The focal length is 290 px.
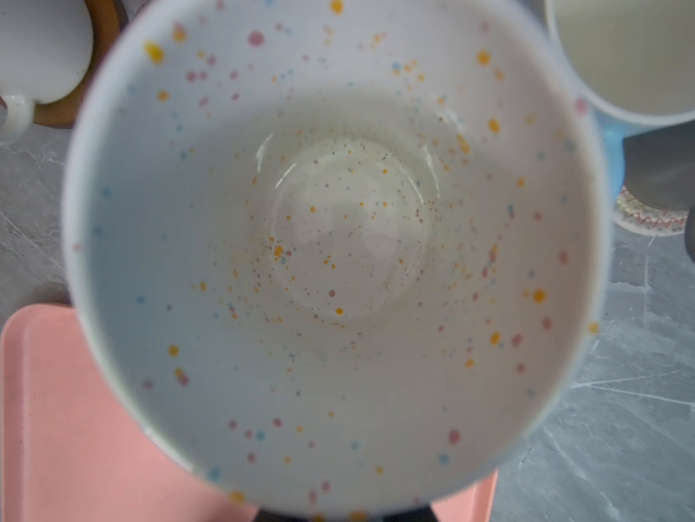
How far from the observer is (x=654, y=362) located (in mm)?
218

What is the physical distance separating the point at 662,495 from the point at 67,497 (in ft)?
1.572

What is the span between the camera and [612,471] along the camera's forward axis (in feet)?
0.753

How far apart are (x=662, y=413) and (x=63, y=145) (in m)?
0.490

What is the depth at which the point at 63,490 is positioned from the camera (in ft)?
0.823

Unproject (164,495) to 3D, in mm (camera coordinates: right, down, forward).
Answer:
(-149, 179, 247)

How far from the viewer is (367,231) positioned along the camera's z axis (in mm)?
135

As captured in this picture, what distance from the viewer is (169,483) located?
0.245 meters

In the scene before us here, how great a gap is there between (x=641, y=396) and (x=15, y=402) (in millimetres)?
486

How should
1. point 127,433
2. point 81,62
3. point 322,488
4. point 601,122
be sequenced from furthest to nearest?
point 127,433 → point 81,62 → point 601,122 → point 322,488

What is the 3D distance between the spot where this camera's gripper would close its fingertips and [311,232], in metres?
0.074

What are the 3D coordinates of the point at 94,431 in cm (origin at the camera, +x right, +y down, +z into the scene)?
(-20.4, 12.8, 24.3)

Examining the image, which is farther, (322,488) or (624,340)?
(624,340)

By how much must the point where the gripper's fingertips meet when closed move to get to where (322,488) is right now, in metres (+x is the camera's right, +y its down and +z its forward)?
(-0.006, -0.006, -0.037)

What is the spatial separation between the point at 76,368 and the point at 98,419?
0.141 ft

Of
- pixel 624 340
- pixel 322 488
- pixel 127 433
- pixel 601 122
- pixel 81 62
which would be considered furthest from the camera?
pixel 127 433

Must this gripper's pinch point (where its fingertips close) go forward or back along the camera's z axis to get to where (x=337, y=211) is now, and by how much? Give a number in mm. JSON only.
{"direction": "forward", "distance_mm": 38}

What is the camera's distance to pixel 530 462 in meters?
0.232

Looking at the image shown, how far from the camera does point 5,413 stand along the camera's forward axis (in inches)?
9.23

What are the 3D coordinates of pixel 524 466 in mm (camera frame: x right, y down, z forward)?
(140, 151, 232)

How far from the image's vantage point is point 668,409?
0.222 metres

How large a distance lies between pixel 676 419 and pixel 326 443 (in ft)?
1.008

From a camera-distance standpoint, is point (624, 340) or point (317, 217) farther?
point (624, 340)

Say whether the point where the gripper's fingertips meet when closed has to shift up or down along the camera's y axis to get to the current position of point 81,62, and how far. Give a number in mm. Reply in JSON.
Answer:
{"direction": "up", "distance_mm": 169}

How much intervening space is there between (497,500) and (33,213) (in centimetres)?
41.8

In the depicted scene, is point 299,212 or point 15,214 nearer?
point 299,212

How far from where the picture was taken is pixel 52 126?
0.213m
